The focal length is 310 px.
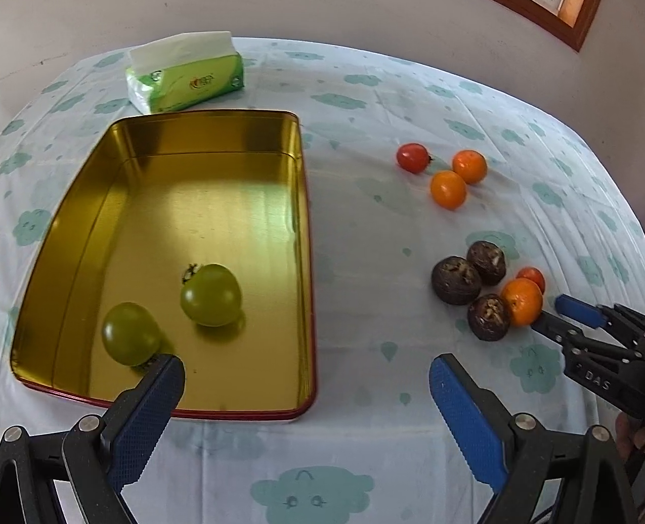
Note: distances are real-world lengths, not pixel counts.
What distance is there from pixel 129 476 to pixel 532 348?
10.98 inches

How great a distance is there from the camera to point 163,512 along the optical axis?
11.6 centimetres

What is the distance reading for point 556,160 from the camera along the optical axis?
1.414ft

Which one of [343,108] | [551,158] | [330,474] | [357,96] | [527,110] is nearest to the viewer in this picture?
[330,474]

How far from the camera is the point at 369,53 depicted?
514 mm

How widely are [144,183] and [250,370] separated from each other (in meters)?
0.193

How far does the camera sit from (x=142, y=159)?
257mm

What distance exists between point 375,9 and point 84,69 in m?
0.692

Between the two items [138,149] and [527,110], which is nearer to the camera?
[138,149]

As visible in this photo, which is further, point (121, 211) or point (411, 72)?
point (411, 72)

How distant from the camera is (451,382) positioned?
0.092 metres

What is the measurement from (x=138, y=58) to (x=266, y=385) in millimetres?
353

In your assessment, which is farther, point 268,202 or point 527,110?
point 527,110

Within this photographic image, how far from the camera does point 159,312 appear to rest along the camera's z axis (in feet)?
0.603

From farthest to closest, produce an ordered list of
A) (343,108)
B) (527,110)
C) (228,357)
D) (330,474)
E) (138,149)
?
(527,110)
(343,108)
(138,149)
(228,357)
(330,474)

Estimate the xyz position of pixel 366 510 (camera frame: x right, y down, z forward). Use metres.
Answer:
(0.028, 0.143, 0.137)

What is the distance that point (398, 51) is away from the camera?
691mm

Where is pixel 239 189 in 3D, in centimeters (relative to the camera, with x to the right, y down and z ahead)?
(-7.1, -6.2, 25.4)

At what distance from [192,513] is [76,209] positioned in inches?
8.76

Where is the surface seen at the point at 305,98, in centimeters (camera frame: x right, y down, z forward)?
(-2.0, -21.0, 36.2)

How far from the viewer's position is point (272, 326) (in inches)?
7.62

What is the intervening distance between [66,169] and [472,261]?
41.0 cm

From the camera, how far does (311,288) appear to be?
0.159m
